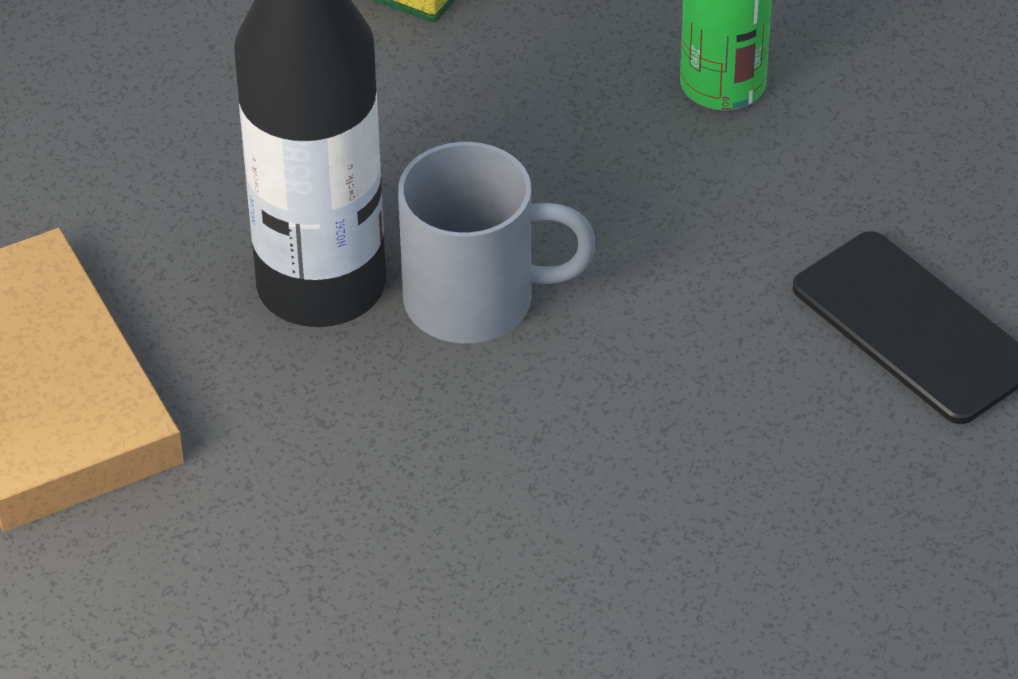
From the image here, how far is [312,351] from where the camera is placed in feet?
6.331

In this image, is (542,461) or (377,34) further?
(377,34)

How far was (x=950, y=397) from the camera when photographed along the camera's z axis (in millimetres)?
1892

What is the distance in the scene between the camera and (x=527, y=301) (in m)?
1.943

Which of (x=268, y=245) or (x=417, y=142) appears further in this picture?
(x=417, y=142)

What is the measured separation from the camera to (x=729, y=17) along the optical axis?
78.62 inches

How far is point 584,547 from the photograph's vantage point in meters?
1.833

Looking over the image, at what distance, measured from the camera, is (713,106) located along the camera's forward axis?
6.734 feet

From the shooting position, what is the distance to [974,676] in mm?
1773

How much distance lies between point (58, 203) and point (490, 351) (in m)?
0.285

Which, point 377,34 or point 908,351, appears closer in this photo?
point 908,351

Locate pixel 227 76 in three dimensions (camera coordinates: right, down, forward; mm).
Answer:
(-174, -162, 2083)

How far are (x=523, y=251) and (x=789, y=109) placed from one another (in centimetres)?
24.2

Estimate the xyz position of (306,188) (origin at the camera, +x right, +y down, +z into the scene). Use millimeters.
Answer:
(-112, -83, 1858)

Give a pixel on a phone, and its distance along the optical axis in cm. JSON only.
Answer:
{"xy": [912, 326], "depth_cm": 192.8}

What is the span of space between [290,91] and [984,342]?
0.426 meters

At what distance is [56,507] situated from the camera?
1.848 meters

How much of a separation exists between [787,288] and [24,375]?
442mm
